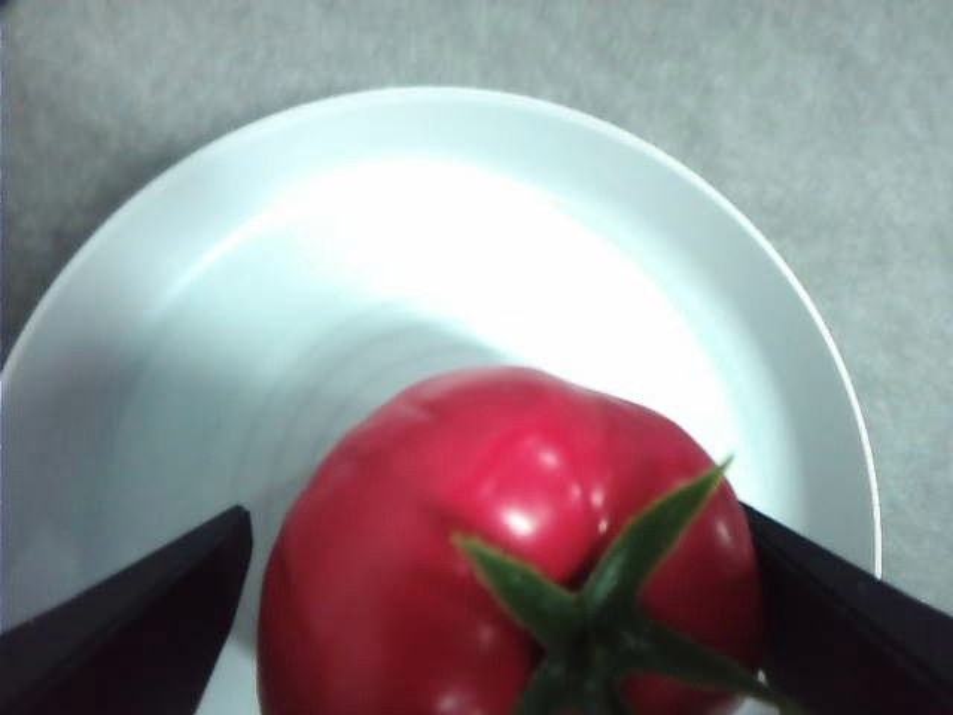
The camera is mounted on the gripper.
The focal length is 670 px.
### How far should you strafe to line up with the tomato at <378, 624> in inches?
left by 0.5

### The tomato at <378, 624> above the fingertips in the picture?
no

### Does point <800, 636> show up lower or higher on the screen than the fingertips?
lower

